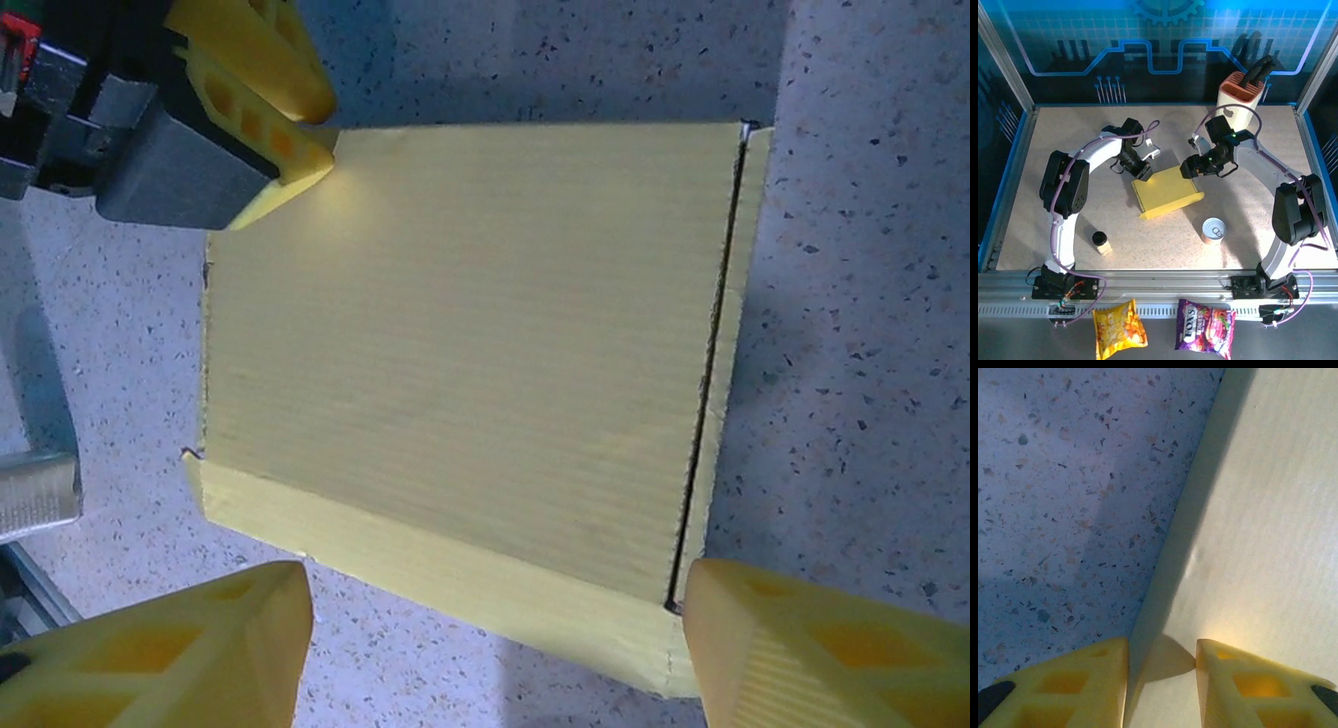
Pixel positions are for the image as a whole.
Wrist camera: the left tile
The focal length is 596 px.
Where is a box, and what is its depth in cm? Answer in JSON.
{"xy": [455, 334], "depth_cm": 19.0}
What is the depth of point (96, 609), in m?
0.352
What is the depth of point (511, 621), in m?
0.187
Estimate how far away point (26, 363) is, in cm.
36.5
